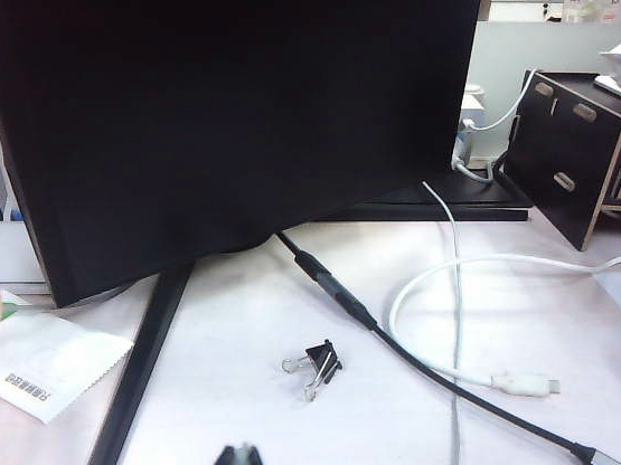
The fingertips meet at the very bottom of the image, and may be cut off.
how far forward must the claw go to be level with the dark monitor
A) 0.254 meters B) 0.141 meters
A
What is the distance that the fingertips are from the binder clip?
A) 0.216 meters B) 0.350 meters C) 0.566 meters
A
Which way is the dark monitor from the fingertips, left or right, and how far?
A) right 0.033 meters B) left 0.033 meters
B
